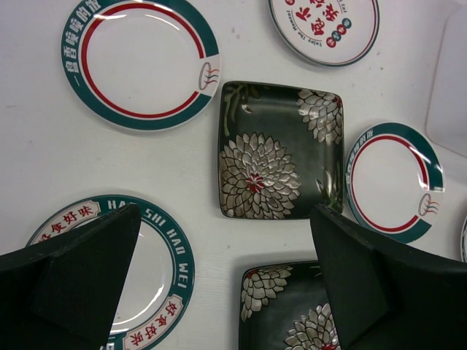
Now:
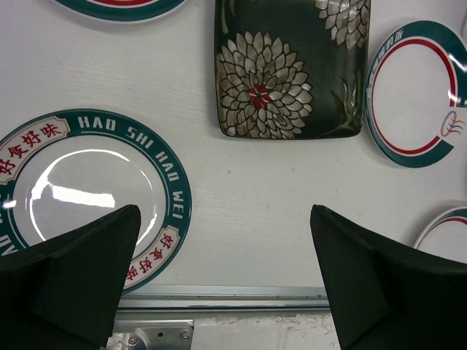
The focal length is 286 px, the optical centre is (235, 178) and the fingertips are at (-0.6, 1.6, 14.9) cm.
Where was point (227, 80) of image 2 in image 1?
[227, 171]
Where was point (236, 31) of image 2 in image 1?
[235, 134]
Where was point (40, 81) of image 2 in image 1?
[82, 172]
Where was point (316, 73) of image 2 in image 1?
[302, 164]
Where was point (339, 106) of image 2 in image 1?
[323, 191]
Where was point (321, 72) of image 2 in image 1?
[306, 163]
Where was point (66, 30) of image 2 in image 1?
[106, 135]
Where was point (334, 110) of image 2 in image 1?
[319, 194]
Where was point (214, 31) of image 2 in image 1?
[218, 134]
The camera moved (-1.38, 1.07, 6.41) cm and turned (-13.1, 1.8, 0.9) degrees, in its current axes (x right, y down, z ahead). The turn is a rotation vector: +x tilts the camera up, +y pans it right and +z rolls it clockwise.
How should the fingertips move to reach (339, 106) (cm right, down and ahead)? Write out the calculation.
Same point in image 1: (323, 191)
Lens distortion: small
With the camera's turn undone = (323, 191) rotated by (13.1, -1.8, -0.9) degrees = (314, 124)
Parallax in x = 314 - 339 = -25 px
Pixels from centre = 314 - 235 = 79 px
Depth = (focal length * move right - pixels from centre * move ahead) / parallax = (286 * (-1.38) - 79 * 6.41) / (-25) = (-394.68 - 506.39) / (-25) = -901.07 / (-25) = 36.0 cm
Right of the camera ~ 13.2 cm
Down from the camera ~ -9.2 cm
From the fingertips = (right, down, depth) - fingertips = (13.2, -9.2, 36.0) - (-0.6, 1.6, 14.9) = (13.8, -10.8, 21.1) cm
Between the fingers? no
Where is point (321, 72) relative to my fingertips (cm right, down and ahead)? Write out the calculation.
Same point in image 1: (306, 163)
Lens distortion: small
With the camera's turn undone = (306, 163) rotated by (13.1, -1.8, -0.9) degrees = (298, 95)
Parallax in x = 298 - 321 = -23 px
Pixels from centre = 298 - 235 = 63 px
Depth = (focal length * move right - pixels from centre * move ahead) / parallax = (286 * (-1.38) - 63 * 6.41) / (-23) = (-394.68 - 403.83) / (-23) = -798.51 / (-23) = 34.7 cm
Right of the camera ~ 10.5 cm
Down from the camera ~ -13.0 cm
From the fingertips = (right, down, depth) - fingertips = (10.5, -13.0, 34.7) - (-0.6, 1.6, 14.9) = (11.1, -14.6, 19.8) cm
Between the fingers? no
